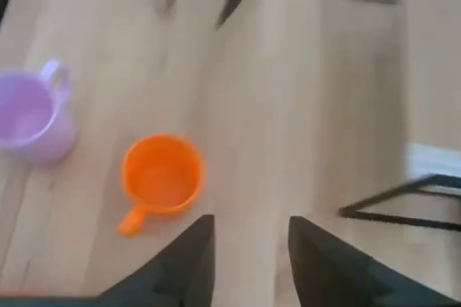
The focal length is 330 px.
If this photo is mirrored horizontally, which side of the orange mug at column 161, row 165 will the handle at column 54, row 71 be on, left or right? Return JSON.
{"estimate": "right"}
If the photo is revealed on screen with an upward wipe, which of the lilac mug at column 19, row 121 or the handle shows up first? Return JSON.
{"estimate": "the lilac mug"}
Looking at this photo, which side of the orange mug at column 161, row 165 holds the handle, left or right? Return JSON.
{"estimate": "left"}
If you scatter-plot the objects' pixel coordinates on matplotlib's default y-up axes without inverting them, which of the handle or the lilac mug at column 19, row 121 is plotted lower? Return JSON.
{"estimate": "the handle"}
